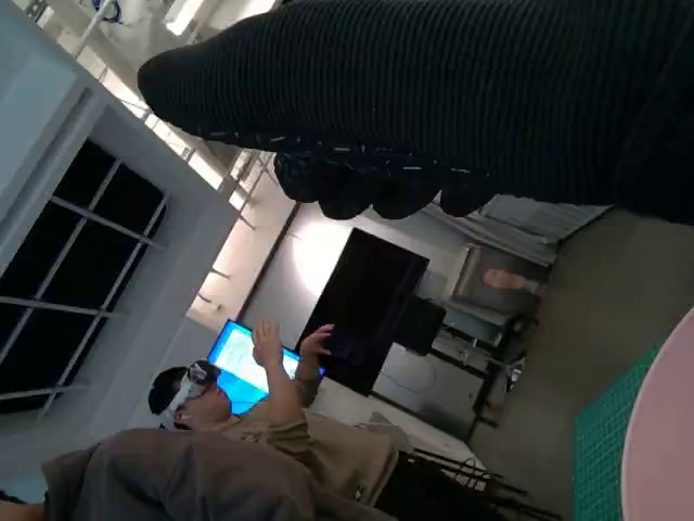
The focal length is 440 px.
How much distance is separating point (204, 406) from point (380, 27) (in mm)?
1248

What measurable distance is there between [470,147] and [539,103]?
12 mm

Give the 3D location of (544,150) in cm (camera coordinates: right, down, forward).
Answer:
(3.0, -1.6, 6.6)

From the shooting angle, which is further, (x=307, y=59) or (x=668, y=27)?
(x=307, y=59)

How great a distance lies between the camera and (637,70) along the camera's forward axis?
5.7 cm

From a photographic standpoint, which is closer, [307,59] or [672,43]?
[672,43]

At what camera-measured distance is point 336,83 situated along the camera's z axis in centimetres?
7.7

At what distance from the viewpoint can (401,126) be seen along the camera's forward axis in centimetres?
7.5

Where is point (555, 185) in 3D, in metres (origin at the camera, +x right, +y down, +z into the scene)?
(0.033, -0.011, 0.067)

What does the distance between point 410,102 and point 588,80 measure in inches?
1.03

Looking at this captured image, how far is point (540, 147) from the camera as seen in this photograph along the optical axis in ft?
0.217

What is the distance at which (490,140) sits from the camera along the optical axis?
0.069 meters

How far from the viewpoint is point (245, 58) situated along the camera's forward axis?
82 mm

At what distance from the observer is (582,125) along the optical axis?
62 mm

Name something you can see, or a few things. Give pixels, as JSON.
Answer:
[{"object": "person", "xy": [249, 423]}]

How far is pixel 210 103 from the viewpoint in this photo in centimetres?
8.5

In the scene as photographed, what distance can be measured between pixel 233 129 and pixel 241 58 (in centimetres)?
1.3
